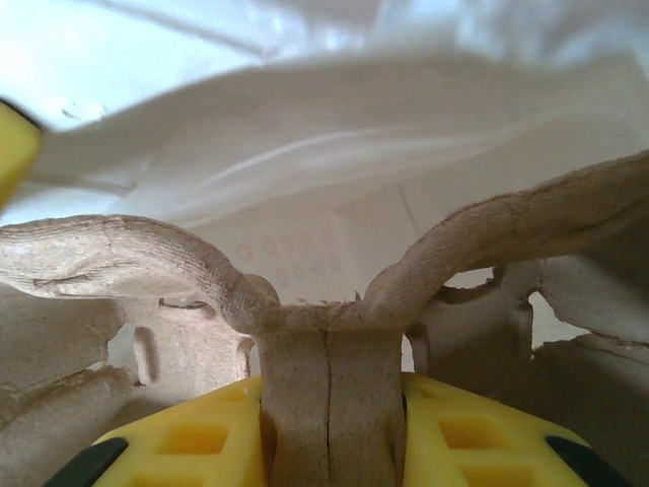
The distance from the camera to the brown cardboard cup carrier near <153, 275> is 85 mm.
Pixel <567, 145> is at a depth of 256 mm.
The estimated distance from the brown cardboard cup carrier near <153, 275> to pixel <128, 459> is 37 mm.
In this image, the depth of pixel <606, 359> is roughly 102 mm.
